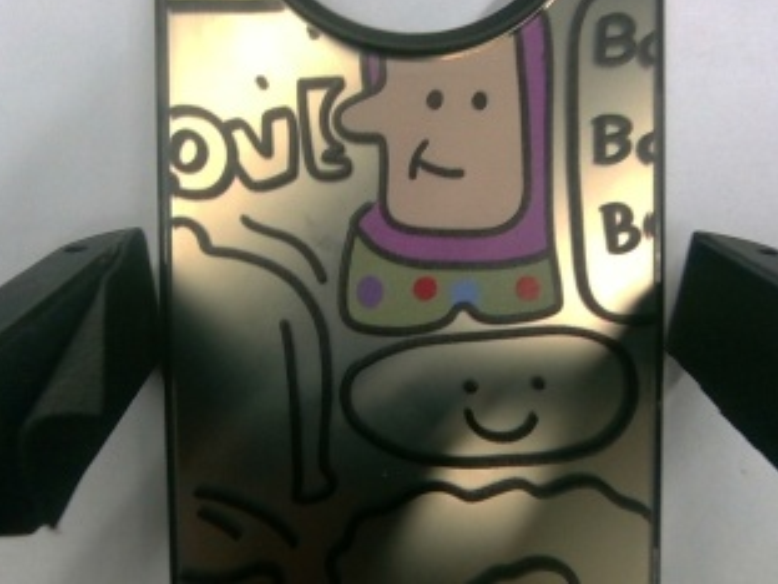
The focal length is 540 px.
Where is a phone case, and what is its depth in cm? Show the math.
Pixel: (412, 193)
Endpoints: (165, 284), (657, 284)
Apparent span = 657 - 165 = 492 px
True span: about 7.5 cm
Distance = focal length * true span / apparent span = 540 * 7.5 / 492 = 8.2 cm
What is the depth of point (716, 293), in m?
0.077
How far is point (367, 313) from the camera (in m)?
0.085
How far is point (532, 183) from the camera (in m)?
0.085
